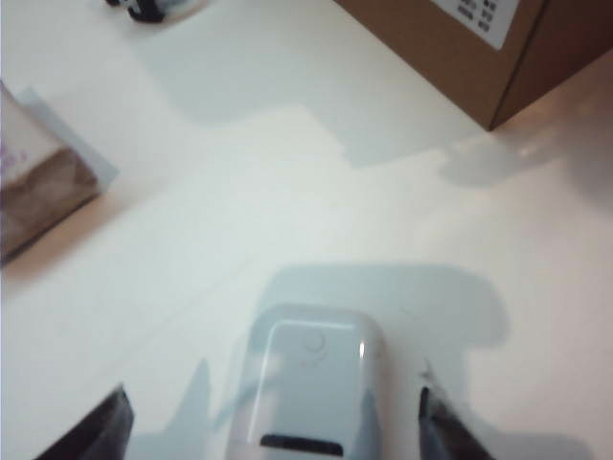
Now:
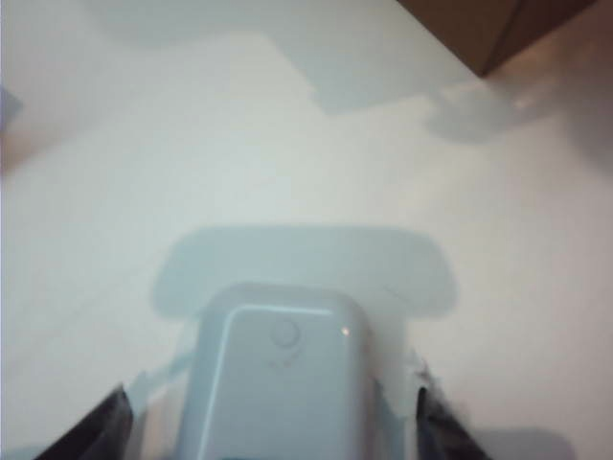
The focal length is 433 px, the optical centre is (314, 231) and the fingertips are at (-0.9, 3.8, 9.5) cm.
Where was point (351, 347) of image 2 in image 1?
[366, 353]
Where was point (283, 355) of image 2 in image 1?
[312, 358]
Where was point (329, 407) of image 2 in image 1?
[346, 400]
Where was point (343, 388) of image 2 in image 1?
[358, 385]
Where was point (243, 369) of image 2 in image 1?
[282, 368]
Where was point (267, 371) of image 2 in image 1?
[300, 370]
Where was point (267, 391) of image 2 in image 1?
[299, 386]
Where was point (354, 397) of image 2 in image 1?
[367, 392]
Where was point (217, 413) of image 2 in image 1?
[262, 401]
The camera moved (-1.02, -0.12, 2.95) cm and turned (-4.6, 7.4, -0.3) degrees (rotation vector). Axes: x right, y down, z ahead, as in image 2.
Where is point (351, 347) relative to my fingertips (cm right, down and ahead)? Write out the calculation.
Same point in image 1: (366, 353)
Lens distortion: small
Corrected for the turn = (366, 353) rotated by (4.6, -7.4, 0.3) degrees = (309, 316)
Shift in x = 309 - 351 = -42 px
Pixels from centre = 309 - 314 = -5 px
Depth = (focal length * move right - pixels from centre * move ahead) / shift = (433 * (-1.02) - (-5) * 2.95) / (-42) = (-441.66 - (-14.75)) / (-42) = -426.91 / (-42) = 10.2 cm
Right of the camera = (x - centre x) * depth / focal length = (351 - 314) * 10.2 / 433 = 0.9 cm
Down from the camera = (y - centre y) * depth / focal length = (347 - 231) * 10.2 / 433 = 2.7 cm
Offset = (right, down, depth) - fingertips = (0.9, 2.7, 10.2) - (-0.9, 3.8, 9.5) = (1.8, -1.1, 0.7) cm
Would closing now pinch that exact spot? maybe
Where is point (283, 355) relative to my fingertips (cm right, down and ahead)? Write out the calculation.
Same point in image 1: (312, 358)
Lens distortion: small
Corrected for the turn = (312, 358) rotated by (4.6, -7.4, 0.3) degrees = (256, 322)
Shift in y = 322 - 355 = -33 px
Pixels from centre = 322 - 231 = 91 px
Depth = (focal length * move down - pixels from centre * move ahead) / shift = (433 * (-0.12) - 91 * 2.95) / (-33) = (-51.96 - 268.45) / (-33) = -320.41 / (-33) = 9.7 cm
Right of the camera = (x - centre x) * depth / focal length = (283 - 314) * 9.7 / 433 = -0.7 cm
Down from the camera = (y - centre y) * depth / focal length = (355 - 231) * 9.7 / 433 = 2.8 cm
Offset = (right, down, depth) - fingertips = (-0.7, 2.8, 9.7) - (-0.9, 3.8, 9.5) = (0.2, -1.0, 0.2) cm
Would closing now pinch that exact spot? maybe
